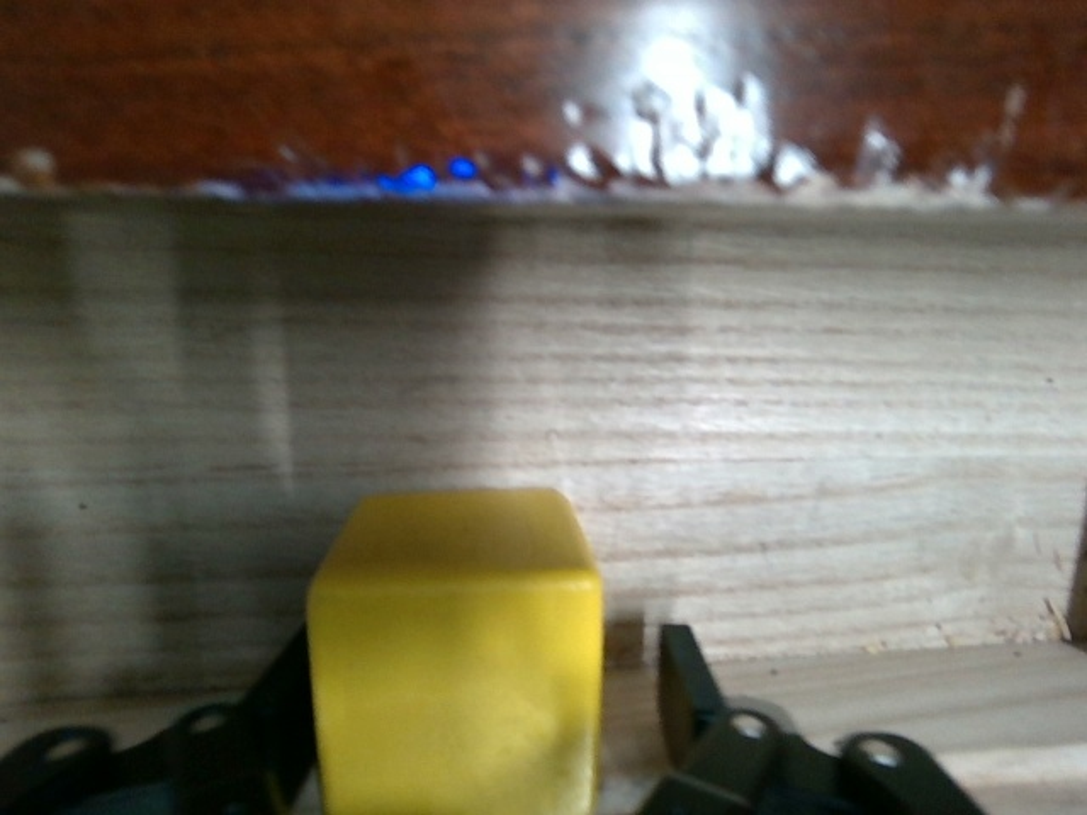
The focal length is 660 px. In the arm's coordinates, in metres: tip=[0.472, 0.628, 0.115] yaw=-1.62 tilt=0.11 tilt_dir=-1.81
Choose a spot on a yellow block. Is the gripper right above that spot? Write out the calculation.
Yellow block: pixel (454, 615)
Spot straight below the gripper: (504, 649)
Error right in the picture ≈ -0.011 m
Error up in the picture ≈ 0.033 m
Picture right, in the arm's axes = (cos(yaw), sin(yaw)) = (cos(-1.62), sin(-1.62)) = (-0.049, -0.999)
Picture up, in the arm's axes = (-sin(yaw), cos(yaw)) = (0.999, -0.049)
Move = error right * picture right + error up * picture up = -0.011 * (-0.049, -0.999) + 0.033 * (0.999, -0.049) = (0.034, 0.009) m
Goal = tip + move = (0.472, 0.628) + (0.034, 0.009) = (0.506, 0.637) m
Distance to move = sqrt(0.034^2 + 0.009^2) = 0.035 m
Lined up (within 0.02 m)? 0.035 >= 0.02, so no
